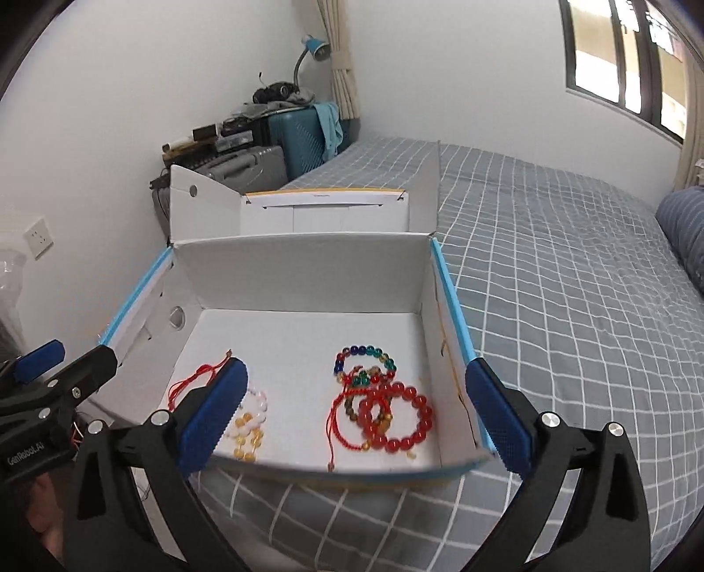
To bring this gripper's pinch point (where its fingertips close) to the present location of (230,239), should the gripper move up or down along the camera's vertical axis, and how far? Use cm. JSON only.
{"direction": "up", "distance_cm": 9.3}

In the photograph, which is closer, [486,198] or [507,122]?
[486,198]

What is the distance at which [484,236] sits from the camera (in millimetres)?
542

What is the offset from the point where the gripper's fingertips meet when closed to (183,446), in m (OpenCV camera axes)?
(-0.050, 0.008, -0.075)

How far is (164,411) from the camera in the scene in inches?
2.43

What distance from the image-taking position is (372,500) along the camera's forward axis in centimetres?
18.4

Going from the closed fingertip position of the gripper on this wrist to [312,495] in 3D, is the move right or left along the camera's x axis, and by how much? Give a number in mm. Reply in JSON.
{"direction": "left", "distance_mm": 44}

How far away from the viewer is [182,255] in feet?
1.006

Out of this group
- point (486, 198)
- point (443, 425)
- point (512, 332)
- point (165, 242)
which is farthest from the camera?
point (165, 242)

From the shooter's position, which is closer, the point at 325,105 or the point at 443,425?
the point at 443,425

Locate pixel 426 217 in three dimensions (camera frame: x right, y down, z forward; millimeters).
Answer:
(88, -91, 341)

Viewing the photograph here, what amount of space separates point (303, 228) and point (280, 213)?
58mm

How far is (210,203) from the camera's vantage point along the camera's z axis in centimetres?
39.3

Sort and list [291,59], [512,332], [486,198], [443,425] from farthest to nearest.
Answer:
[291,59]
[486,198]
[512,332]
[443,425]

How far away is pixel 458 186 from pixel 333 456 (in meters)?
0.824

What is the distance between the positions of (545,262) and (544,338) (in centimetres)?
23.1

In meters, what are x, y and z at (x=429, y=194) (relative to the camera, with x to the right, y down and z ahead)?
(0.089, -0.116, 0.322)

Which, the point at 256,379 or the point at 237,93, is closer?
the point at 256,379

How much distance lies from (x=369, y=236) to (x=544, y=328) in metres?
0.278

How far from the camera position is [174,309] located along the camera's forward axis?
0.995 feet

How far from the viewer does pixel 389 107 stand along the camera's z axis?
1071mm

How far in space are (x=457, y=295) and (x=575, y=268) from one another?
0.322m

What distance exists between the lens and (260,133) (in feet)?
2.803

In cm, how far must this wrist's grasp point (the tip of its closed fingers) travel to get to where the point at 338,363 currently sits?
17.5

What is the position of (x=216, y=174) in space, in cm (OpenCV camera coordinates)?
(-41.7, -32.8, 66.5)

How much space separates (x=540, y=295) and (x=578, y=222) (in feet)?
1.591

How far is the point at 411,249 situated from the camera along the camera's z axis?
0.296 meters
